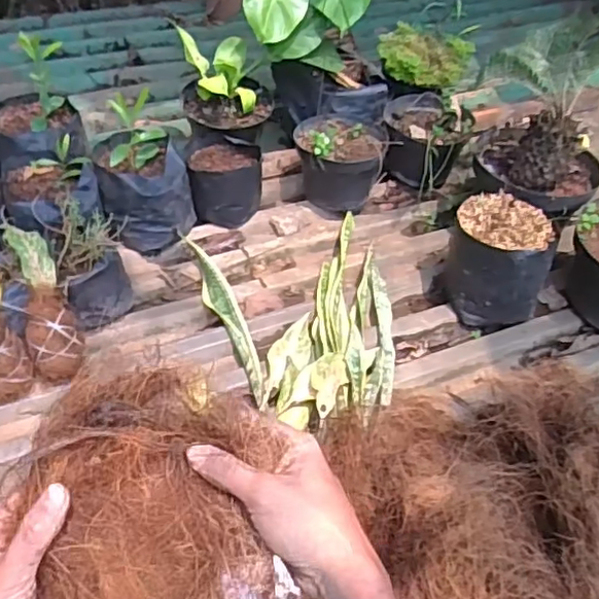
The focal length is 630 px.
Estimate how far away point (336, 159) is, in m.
1.143
